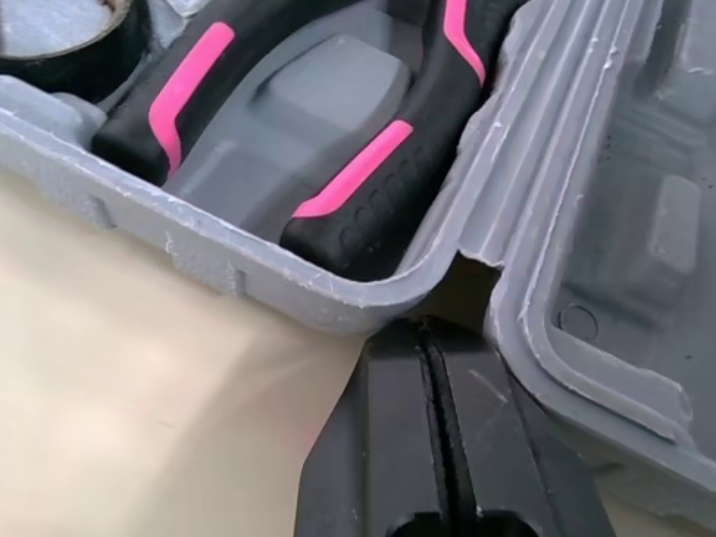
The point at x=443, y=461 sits 6.5 cm from the camera.
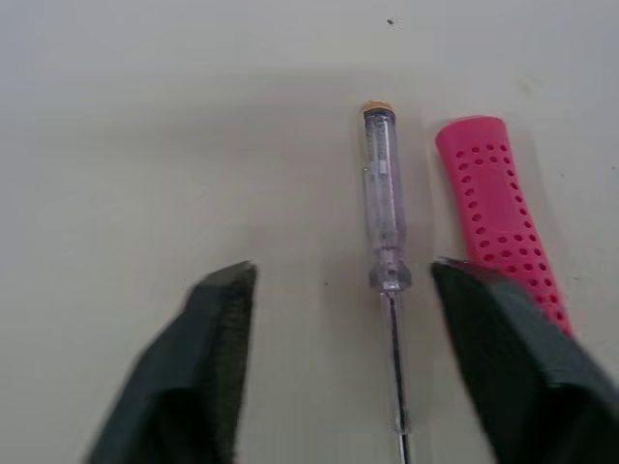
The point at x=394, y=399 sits 9.7 cm from the camera.
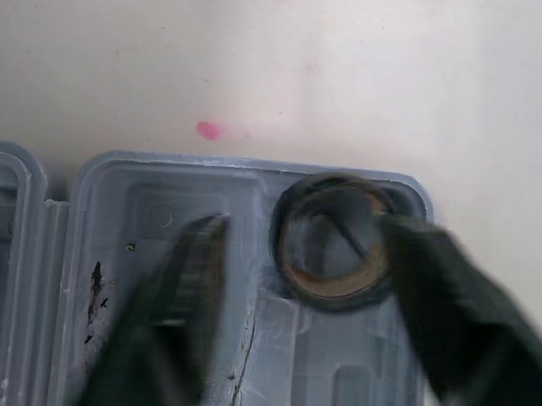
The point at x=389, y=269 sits 9.9 cm from the camera.
